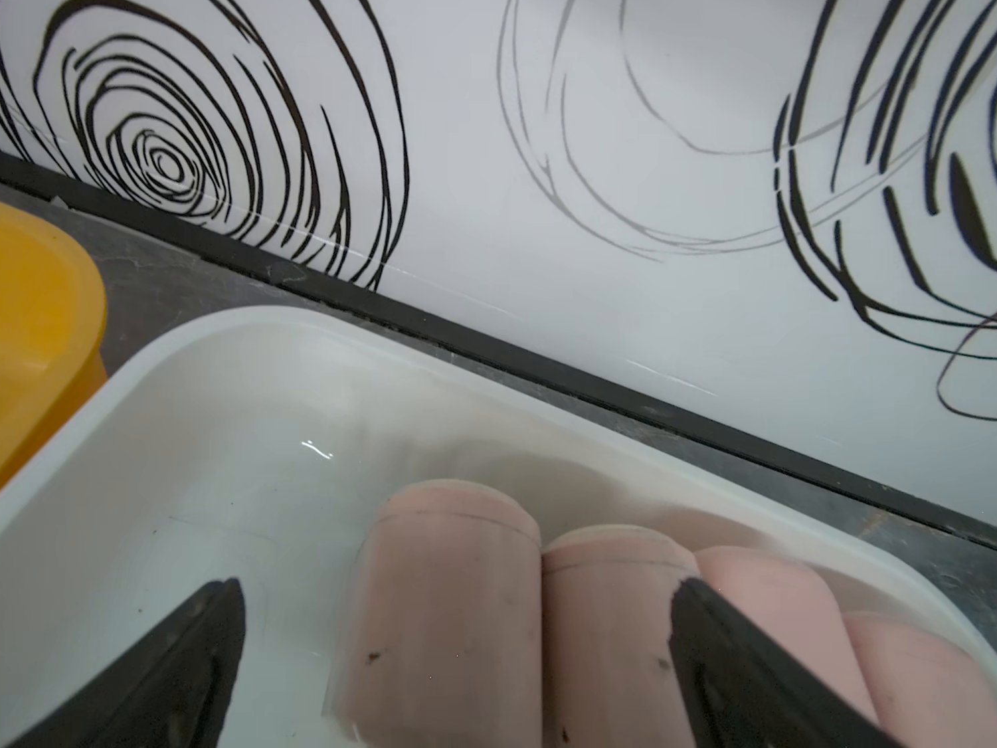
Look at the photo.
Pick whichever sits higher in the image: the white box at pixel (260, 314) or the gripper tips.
The white box at pixel (260, 314) is higher in the image.
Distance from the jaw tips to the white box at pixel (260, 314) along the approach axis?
Approximately 0.092 m.
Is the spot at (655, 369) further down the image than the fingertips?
No.
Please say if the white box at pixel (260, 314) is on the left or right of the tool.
Left, that's it.
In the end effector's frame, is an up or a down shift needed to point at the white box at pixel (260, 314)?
It's up in the gripper's frame.
